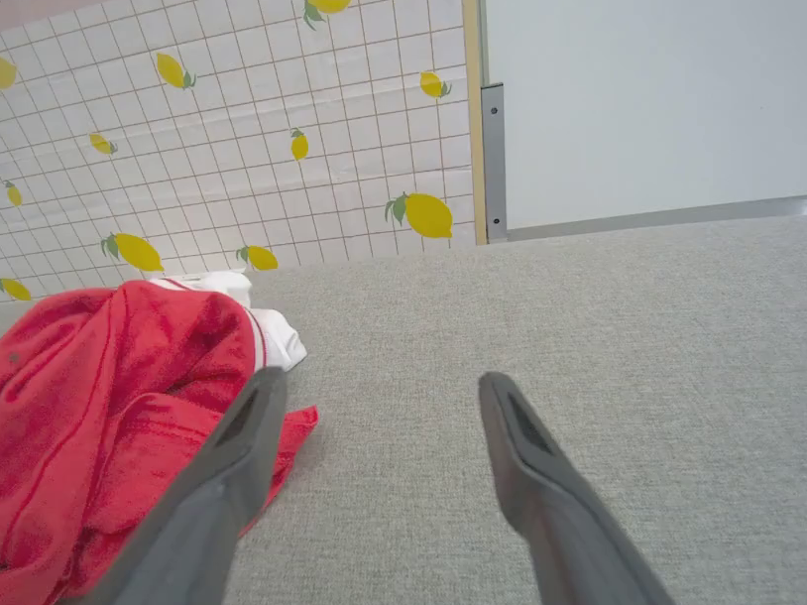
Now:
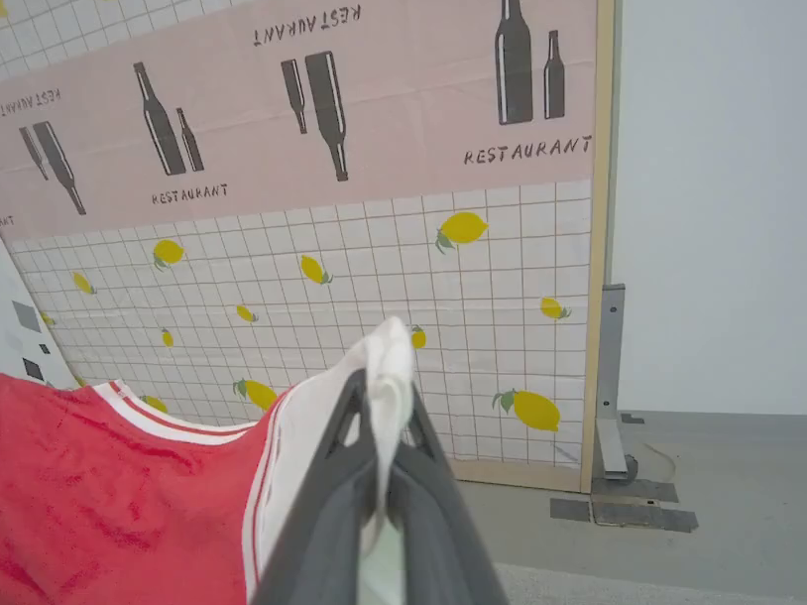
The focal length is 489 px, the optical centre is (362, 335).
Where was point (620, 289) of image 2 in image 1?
[498, 86]
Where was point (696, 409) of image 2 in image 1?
[577, 217]
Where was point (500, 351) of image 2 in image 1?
[385, 147]
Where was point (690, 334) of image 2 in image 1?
[566, 134]
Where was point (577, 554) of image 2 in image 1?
hidden
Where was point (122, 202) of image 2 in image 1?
out of view
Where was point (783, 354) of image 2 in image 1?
[649, 145]
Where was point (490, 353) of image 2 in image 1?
[375, 151]
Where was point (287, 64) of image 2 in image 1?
out of view
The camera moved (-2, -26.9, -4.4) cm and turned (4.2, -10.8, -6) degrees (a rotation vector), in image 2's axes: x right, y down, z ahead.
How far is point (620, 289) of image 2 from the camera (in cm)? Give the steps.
In image 1: (498, 86)
Lens distortion: small
With the camera's turn undone = (498, 86) rotated by (-4.2, 10.8, 6) degrees = (623, 133)
Shift in y = 133 - 289 = -156 px
Pixels from centre = 133 - 335 = -202 px
Depth = (focal length * move down - pixels from centre * move ahead) / shift = (489 * (-26.9) - (-202) * (-4.4)) / (-156) = (-13154.1 - 888.8) / (-156) = -14042.9 / (-156) = 90.0 cm
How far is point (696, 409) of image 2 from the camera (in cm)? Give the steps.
In image 1: (577, 217)
Lens distortion: small
With the camera's turn undone = (577, 217) rotated by (-4.2, 10.8, 6) degrees = (705, 274)
Shift in y = 274 - 409 = -135 px
Pixels from centre = 274 - 335 = -61 px
Depth = (focal length * move down - pixels from centre * move ahead) / shift = (489 * (-26.9) - (-61) * (-4.4)) / (-135) = (-13154.1 - 268.4) / (-135) = -13422.5 / (-135) = 99.4 cm
